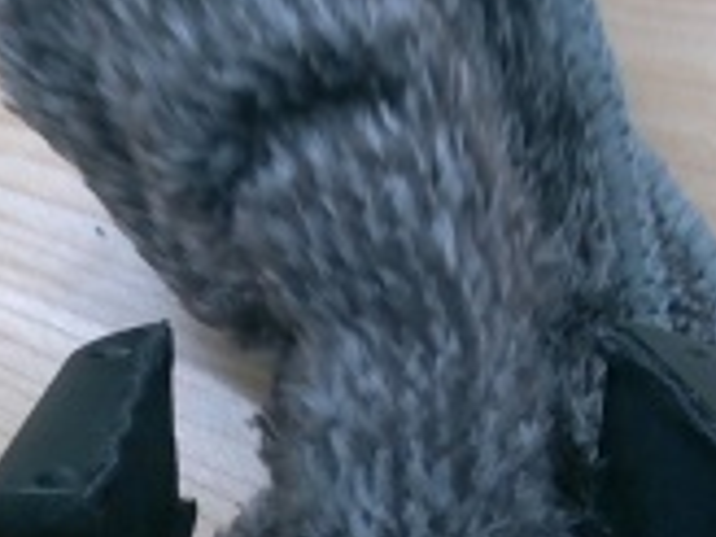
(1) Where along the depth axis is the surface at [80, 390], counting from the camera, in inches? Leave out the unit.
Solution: 3.3
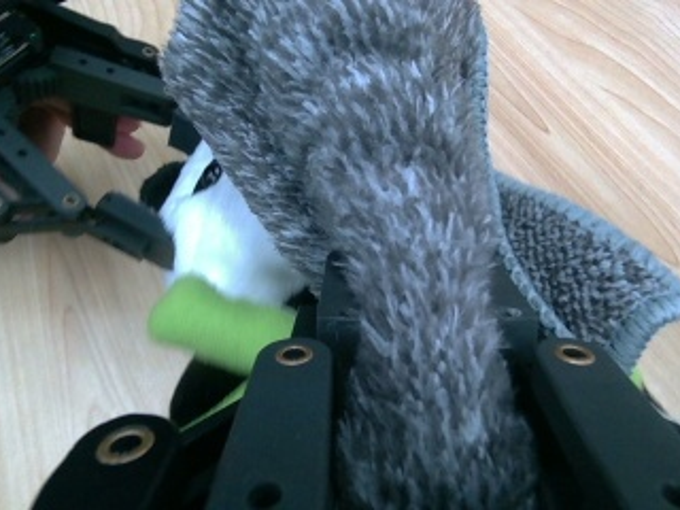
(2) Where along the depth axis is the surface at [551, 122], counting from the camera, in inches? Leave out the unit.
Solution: 10.2
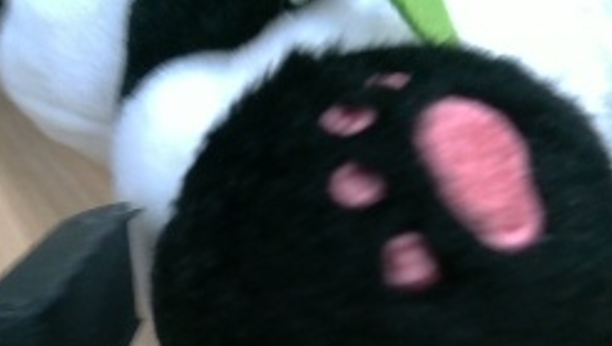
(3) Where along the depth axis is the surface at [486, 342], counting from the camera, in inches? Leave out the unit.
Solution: 2.5
